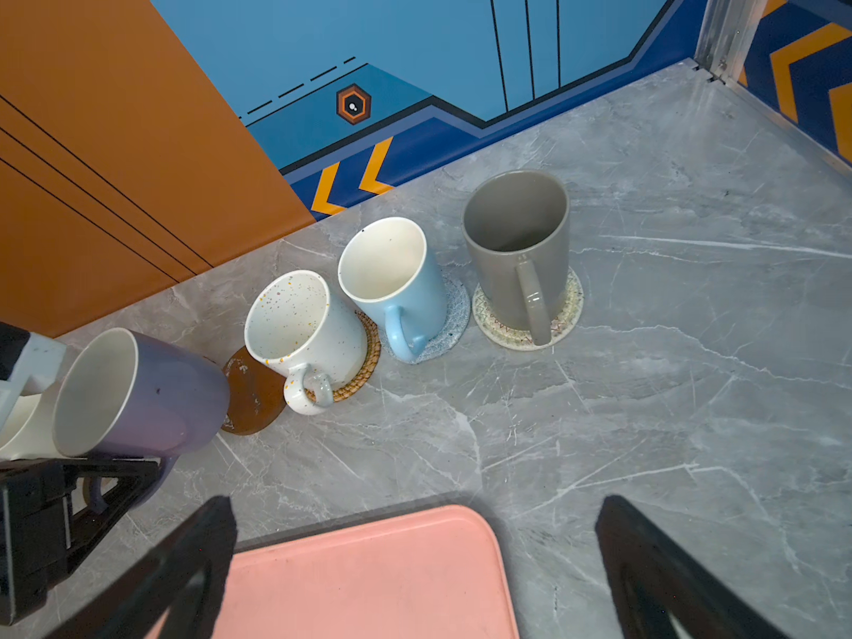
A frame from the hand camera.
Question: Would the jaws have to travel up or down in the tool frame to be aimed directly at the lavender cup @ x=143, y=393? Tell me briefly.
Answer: Move down.

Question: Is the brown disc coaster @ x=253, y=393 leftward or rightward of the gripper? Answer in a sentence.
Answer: To bring the tool in line with the brown disc coaster @ x=253, y=393, nudge it left.

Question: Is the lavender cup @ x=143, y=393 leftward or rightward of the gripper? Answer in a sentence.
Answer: To bring the tool in line with the lavender cup @ x=143, y=393, nudge it left.

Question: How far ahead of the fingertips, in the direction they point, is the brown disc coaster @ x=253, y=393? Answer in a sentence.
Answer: The gripper's remaining advance to be level with the brown disc coaster @ x=253, y=393 is 26.9 centimetres.

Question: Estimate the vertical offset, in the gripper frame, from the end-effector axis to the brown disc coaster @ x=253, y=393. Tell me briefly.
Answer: It's 17.9 centimetres down.

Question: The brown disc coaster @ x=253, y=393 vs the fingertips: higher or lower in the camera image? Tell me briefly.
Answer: In the camera image, the brown disc coaster @ x=253, y=393 appears higher than the fingertips.

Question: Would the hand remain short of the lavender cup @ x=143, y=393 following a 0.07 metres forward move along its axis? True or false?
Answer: True

